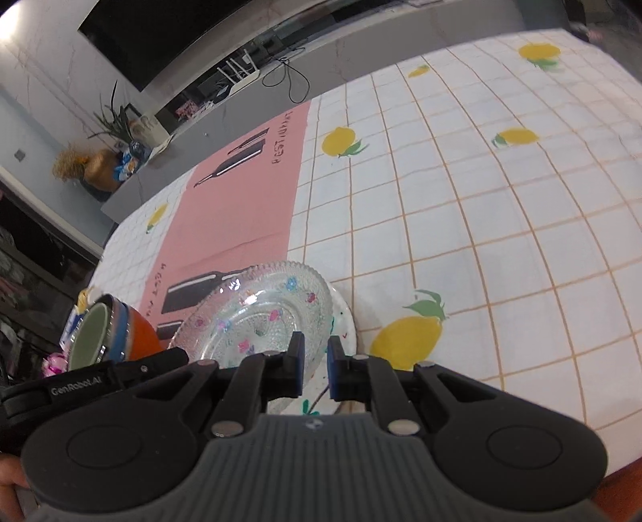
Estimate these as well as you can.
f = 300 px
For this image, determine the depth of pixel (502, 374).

Approx. 5.2 in

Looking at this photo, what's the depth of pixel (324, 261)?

Approx. 9.5 in

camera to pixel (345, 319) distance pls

Approx. 7.6 in

